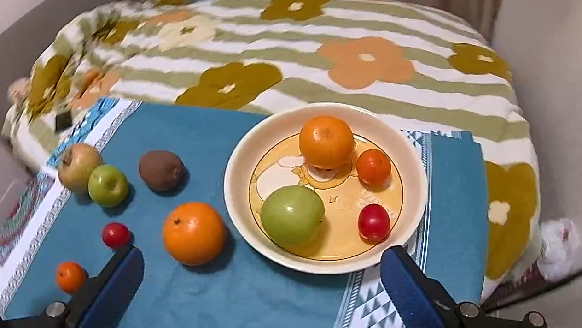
If this photo were printed as a transparency, would the red tomato at <114, 233> appear on the left or right when viewed face-up?
A: right B: left
-> B
Seen from the camera, does reaching the red tomato at <114, 233> from its left put the hand between the green apple at <293, 211> and the red tomato at <114, 233>?
A: yes B: no
-> B
